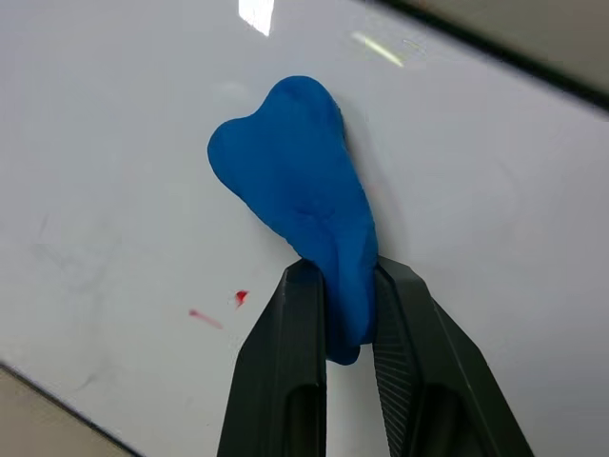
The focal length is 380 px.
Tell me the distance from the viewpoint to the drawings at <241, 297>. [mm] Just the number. 126
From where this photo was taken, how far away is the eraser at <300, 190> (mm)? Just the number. 93
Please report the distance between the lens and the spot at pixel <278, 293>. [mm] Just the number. 74
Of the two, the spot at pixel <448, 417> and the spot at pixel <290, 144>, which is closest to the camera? spot at pixel <448, 417>
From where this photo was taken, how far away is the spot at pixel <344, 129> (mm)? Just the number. 108
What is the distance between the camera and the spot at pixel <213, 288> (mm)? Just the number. 129
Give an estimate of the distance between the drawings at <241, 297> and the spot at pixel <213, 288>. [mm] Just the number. 11
